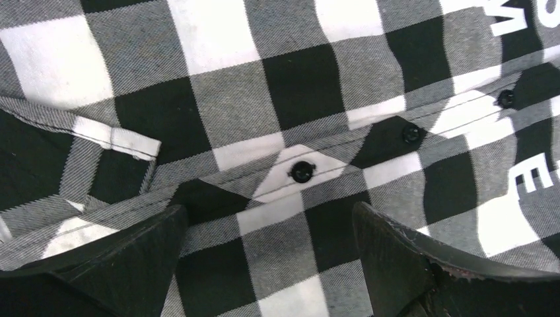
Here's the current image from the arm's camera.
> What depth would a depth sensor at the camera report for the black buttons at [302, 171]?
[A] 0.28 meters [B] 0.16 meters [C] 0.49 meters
[B]
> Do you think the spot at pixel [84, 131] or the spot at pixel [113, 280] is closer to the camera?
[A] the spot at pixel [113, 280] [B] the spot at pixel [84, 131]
[A]
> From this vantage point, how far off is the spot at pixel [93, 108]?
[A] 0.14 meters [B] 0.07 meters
[A]
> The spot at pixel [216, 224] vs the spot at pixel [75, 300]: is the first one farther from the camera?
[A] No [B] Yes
[B]
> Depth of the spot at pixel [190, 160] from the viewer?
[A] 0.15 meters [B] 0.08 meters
[A]
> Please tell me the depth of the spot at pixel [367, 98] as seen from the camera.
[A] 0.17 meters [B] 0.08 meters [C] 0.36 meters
[A]
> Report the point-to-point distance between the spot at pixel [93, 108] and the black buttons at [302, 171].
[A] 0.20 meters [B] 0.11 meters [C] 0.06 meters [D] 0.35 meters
[B]
